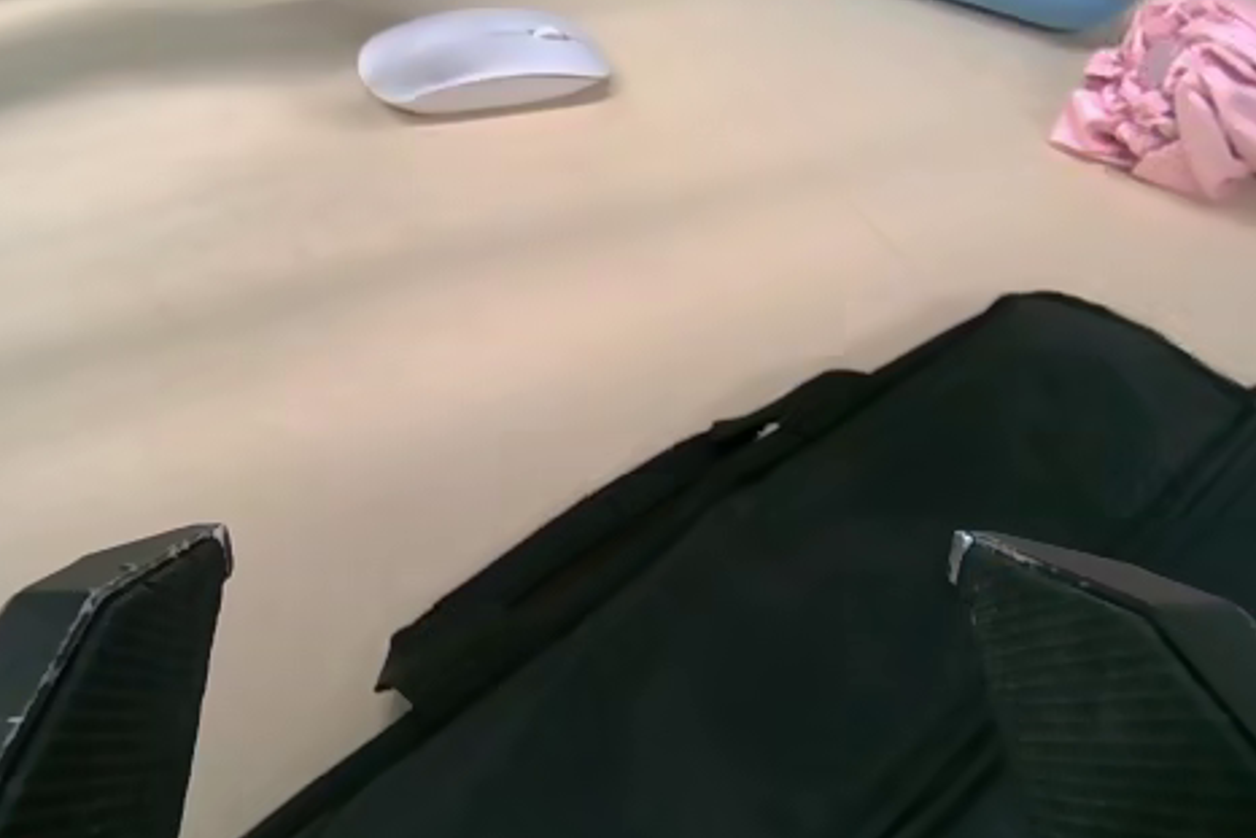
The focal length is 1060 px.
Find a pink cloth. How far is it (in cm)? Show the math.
Pixel: (1216, 95)
Edges: (1204, 194), (1244, 2)
Size in the image = √((1244 − 1204)² + (194 − 2)²) = 196 px
True size ≈ 7.7 cm
Distance from the camera = focal length × true size / size in the image = 1060 × 7.7 / 196 = 41.6 cm
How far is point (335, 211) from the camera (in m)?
0.370
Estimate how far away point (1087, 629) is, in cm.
8.1
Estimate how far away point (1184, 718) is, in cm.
6.9
